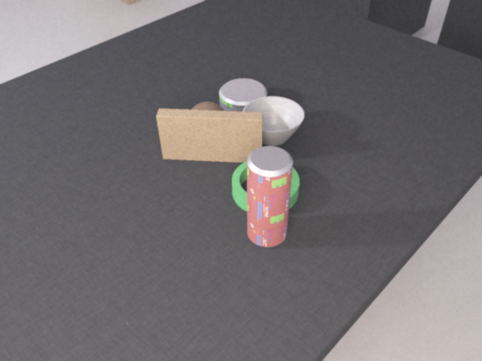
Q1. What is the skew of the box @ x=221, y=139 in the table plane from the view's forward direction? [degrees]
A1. about 85°

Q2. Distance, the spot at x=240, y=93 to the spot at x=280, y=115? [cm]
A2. about 8.2cm

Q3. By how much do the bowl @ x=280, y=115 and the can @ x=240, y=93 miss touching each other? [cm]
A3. about 1.2cm

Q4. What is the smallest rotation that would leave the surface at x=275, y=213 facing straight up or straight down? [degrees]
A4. about 90°

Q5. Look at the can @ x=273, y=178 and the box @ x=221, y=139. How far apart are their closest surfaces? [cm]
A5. about 11.6cm

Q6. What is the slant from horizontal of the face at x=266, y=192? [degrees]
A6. about 90°

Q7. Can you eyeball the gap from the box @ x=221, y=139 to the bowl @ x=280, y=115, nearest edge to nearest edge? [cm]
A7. about 0.5cm

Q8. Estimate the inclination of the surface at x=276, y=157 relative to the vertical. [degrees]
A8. about 90°

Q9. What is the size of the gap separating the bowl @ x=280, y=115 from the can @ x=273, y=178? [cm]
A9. about 13.8cm

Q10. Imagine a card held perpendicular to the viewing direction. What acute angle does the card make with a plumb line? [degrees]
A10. about 43°

